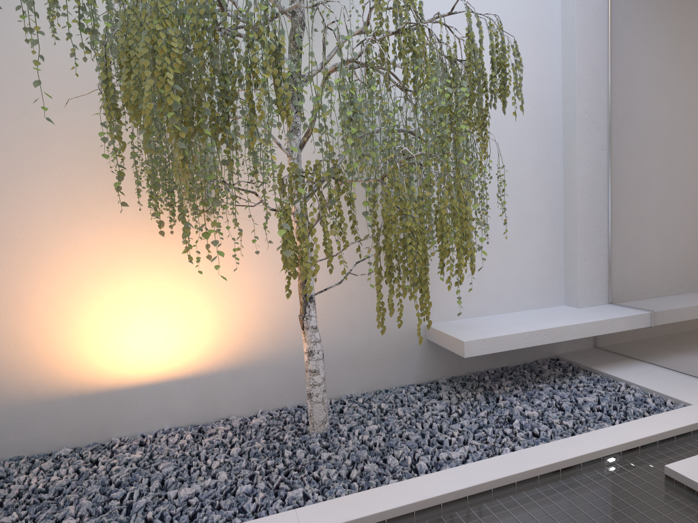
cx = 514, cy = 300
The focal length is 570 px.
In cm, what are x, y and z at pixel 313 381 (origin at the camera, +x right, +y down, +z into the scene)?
(-107, 45, 314)

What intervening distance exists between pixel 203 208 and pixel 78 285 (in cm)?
77

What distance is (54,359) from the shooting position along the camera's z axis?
121 inches

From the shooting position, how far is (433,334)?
154 inches

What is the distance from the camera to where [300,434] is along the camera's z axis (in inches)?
126

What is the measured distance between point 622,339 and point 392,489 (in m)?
2.46

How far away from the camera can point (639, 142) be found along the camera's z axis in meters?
4.03

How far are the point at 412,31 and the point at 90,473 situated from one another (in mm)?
2562

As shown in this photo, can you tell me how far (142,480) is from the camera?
2.70 meters

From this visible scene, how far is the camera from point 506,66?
2844 mm

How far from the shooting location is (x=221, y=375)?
136 inches

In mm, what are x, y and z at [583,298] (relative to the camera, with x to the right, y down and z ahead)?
(558, -12, 4399)

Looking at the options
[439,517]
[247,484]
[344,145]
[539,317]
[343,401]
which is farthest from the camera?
[539,317]

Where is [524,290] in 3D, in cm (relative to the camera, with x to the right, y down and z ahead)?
(11, -7, 437)

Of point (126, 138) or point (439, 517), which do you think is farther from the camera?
point (126, 138)

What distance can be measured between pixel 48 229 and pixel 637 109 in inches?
141

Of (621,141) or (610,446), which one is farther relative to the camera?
(621,141)

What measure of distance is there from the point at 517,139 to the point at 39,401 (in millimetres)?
3254

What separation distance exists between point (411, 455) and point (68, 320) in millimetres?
2023

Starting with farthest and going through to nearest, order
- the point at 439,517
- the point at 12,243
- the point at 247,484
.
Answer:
the point at 12,243 → the point at 247,484 → the point at 439,517

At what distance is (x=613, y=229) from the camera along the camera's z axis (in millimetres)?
4391

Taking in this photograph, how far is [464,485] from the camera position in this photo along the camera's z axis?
2.43 meters
